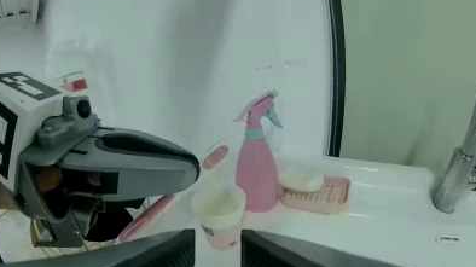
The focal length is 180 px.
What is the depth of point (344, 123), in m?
0.421
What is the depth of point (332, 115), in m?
0.417
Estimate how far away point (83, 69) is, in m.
0.857
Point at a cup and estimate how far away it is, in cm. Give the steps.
Position in the image: (218, 204)
Edges: (201, 225), (245, 204)
Size in pixels = √((245 - 201)² + (225 - 204)²) = 49 px
True size ≈ 6.3 cm
Depth = focal length × true size / size in pixels = 180 × 6.3 / 49 = 23.1 cm
